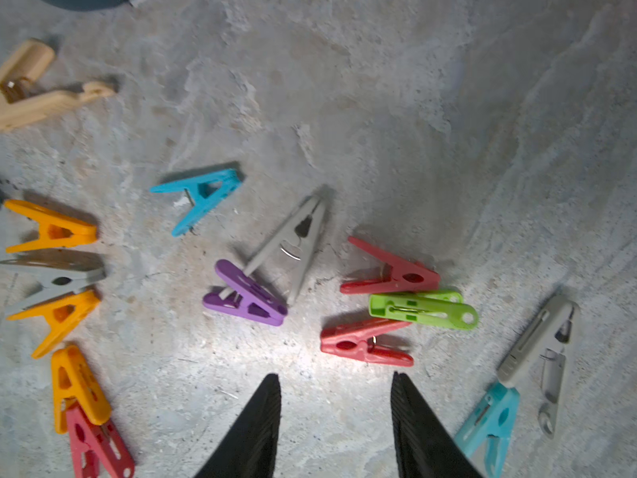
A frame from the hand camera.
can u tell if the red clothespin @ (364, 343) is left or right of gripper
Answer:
right
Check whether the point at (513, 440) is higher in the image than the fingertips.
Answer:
no
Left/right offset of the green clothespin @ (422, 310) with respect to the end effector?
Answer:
right: 2 inches
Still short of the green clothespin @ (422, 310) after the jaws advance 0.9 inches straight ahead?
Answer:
yes
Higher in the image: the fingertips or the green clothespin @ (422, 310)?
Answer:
the green clothespin @ (422, 310)
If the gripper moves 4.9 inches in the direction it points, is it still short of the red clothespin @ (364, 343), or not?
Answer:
no
